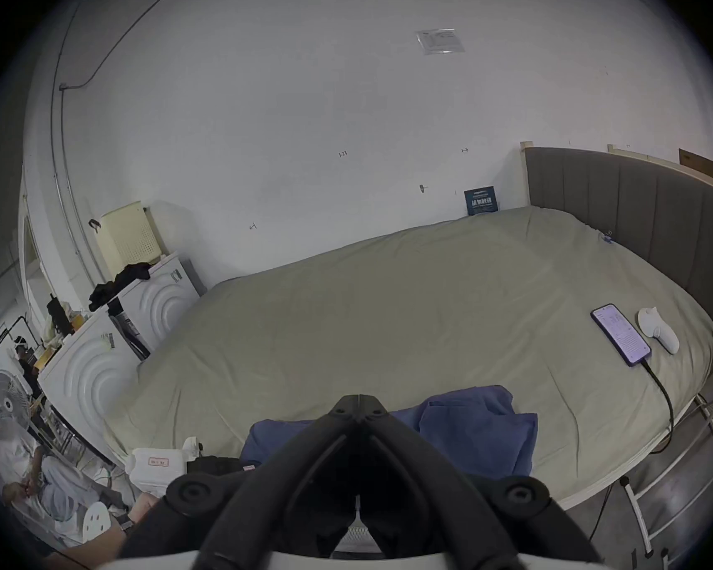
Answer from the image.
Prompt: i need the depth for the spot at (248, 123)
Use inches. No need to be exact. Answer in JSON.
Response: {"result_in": 40}

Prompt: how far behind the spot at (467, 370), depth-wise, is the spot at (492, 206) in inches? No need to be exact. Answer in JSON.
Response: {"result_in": 29}

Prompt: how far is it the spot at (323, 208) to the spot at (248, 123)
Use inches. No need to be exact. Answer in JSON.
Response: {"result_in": 26}

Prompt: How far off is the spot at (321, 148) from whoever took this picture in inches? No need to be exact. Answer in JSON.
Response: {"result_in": 42}

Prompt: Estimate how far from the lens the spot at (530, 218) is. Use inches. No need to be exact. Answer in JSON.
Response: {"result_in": 32}

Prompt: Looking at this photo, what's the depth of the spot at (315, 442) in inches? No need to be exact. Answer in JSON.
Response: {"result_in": 3}

